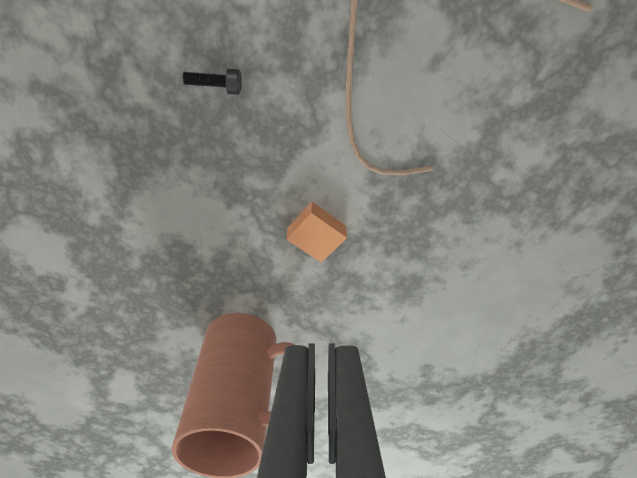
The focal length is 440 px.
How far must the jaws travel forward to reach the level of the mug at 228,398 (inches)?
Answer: About 4.1 in
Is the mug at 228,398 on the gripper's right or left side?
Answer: Left
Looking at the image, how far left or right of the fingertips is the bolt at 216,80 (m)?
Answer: 0.065 m to the left
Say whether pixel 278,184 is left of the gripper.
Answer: Yes
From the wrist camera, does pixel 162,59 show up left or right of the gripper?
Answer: Left
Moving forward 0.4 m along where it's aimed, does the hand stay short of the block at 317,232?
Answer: No
